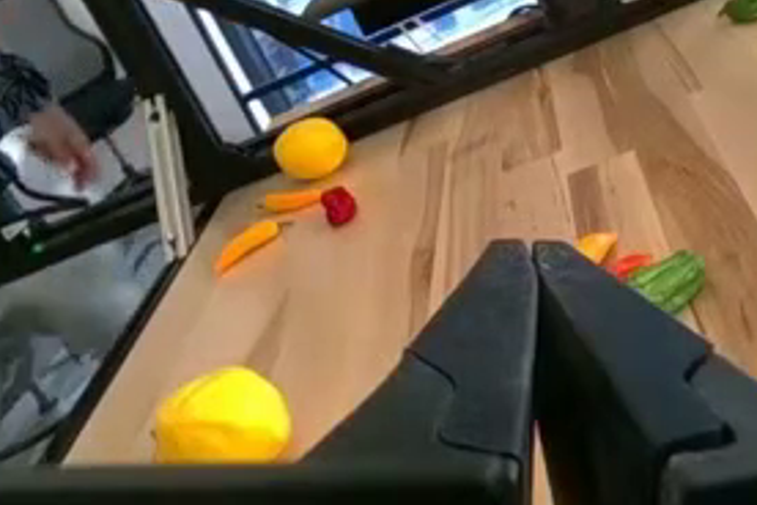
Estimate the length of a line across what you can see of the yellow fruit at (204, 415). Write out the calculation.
Physical size: about 6.1 cm
Endpoints: (154, 415), (289, 415)
Apparent size = 289 - 154 = 135 px
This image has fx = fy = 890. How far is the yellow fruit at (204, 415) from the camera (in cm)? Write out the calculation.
Distance from the camera = focal length * physical size / apparent size = 890 * 6.1 / 135 = 40.2 cm
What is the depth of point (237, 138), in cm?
85.0
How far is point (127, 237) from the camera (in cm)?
86.5
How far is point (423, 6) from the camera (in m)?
1.09
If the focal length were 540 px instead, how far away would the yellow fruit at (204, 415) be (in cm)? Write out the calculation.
Distance from the camera = focal length * physical size / apparent size = 540 * 6.1 / 135 = 24.4 cm
